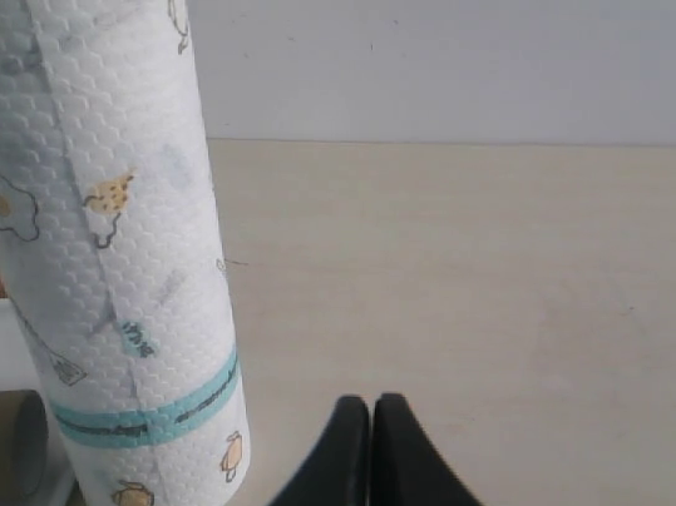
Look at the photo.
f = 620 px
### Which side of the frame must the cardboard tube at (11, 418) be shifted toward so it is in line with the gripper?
Right.

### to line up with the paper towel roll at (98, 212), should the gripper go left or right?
Left.

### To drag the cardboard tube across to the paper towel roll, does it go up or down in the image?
Up.

